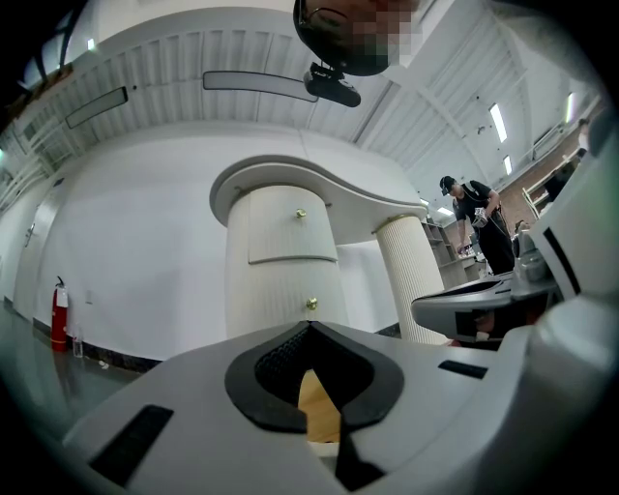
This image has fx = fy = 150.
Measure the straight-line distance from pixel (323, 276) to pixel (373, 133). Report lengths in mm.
Somewhere around 2428 mm.
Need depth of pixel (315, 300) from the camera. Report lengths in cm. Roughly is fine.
Approximately 30 cm.
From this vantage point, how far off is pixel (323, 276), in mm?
Depth: 356 mm.
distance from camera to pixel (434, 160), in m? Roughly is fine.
The camera is 2.34 m from pixel (434, 160).
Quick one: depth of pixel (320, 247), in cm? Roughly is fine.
Close to 37 cm.
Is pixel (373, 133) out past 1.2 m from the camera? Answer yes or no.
Yes.
